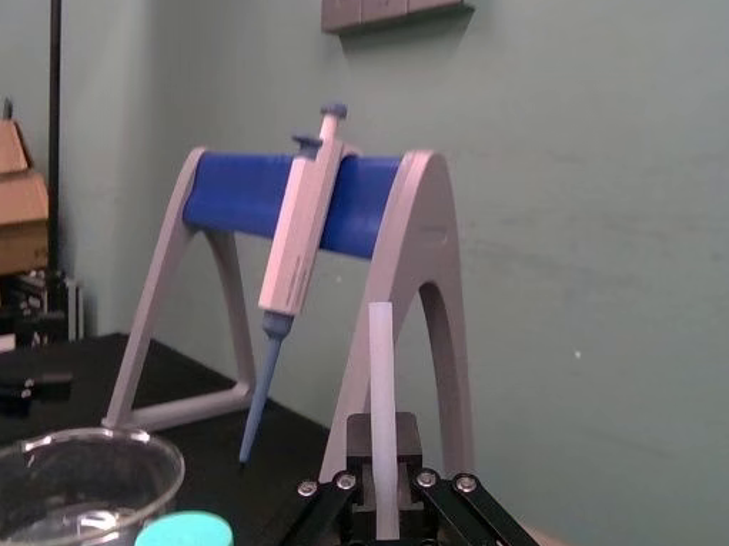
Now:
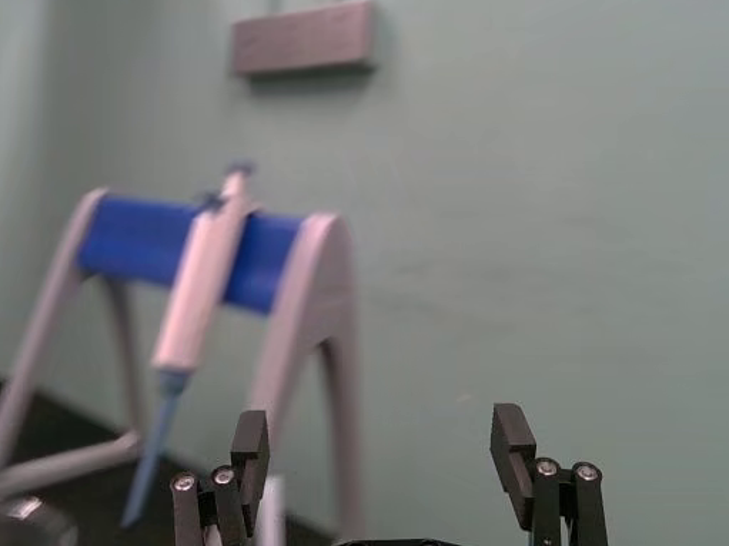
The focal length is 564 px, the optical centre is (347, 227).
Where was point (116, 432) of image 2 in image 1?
[229, 383]
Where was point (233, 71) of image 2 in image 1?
[325, 29]
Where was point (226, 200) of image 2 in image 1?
[320, 143]
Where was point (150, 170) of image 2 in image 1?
[250, 135]
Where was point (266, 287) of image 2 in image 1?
[365, 230]
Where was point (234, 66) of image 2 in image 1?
[326, 23]
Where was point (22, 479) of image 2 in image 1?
[148, 420]
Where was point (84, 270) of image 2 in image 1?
[190, 226]
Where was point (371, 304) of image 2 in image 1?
[474, 257]
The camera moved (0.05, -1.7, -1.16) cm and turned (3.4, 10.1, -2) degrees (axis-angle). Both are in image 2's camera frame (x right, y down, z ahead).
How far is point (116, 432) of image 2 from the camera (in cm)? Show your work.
Match in image 1: (229, 383)
Lens distortion: small
With the camera's turn undone = (229, 383) rotated by (-3.4, -10.1, 2) degrees = (110, 423)
Disparity in y = 423 - 432 = -9 px, too small to triangulate
Estimated depth ≈ 63.1 cm
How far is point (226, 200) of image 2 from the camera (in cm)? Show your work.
Match in image 1: (320, 143)
Lens distortion: small
With the camera's turn undone = (320, 143) rotated by (-3.4, -10.1, 2) degrees = (221, 173)
Disparity in y = 173 - 200 = -27 px
Pixels from centre = 173 - 227 = -54 px
Depth = (focal length * move down - pixels from centre * move ahead) / disparity = (564 * (-1.7) - (-54) * (-1.16)) / (-27) = (-958.8 - 62.64) / (-27) = -1021.44 / (-27) = 37.8 cm
